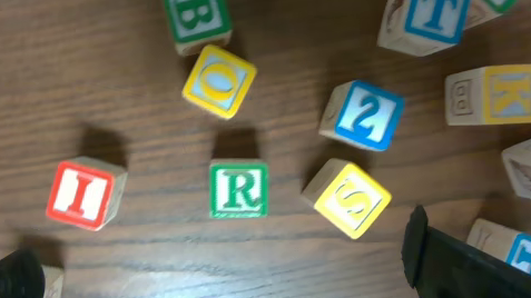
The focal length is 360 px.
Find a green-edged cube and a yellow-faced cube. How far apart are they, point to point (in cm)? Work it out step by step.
Green-edged cube: pixel (194, 0), depth ≈ 18.4 cm
Yellow-faced cube: pixel (219, 82), depth ≈ 18.4 cm
Difference across the image ≈ 4.4 cm
Depth difference = 18.4 - 18.4 = 0.0 cm
Total distance = √(difference across the image² + depth difference²) = √(4.4² + 0.0²) = 4.4 cm
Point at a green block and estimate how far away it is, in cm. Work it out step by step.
Pixel: (238, 179)
Edge pixels: (210, 189), (268, 189)
Span in the image = 268 - 210 = 58 px
True span ≈ 3.0 cm
Depth = focal length · true span / span in the image = 360 · 3.0 / 58 = 18.6 cm
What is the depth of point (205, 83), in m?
0.18
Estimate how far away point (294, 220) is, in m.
0.22
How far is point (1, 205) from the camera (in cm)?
21.7
